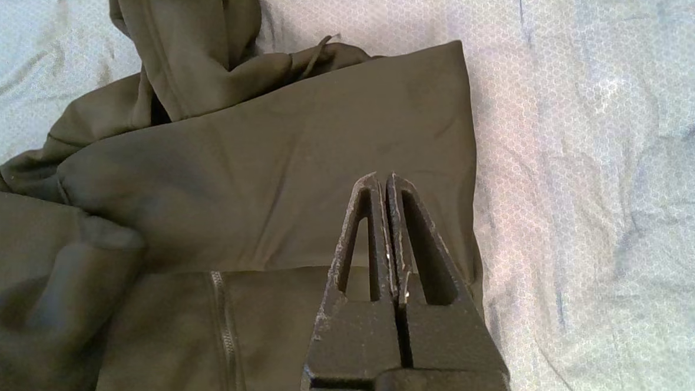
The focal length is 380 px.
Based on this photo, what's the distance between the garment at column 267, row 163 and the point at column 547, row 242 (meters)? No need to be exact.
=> 0.28
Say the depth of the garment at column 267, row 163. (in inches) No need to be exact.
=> 15
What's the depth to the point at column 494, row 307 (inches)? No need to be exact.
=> 14
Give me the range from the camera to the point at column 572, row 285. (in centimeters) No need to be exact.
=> 35
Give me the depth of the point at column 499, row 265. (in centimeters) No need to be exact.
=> 36
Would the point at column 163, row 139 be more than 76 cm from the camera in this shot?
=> No
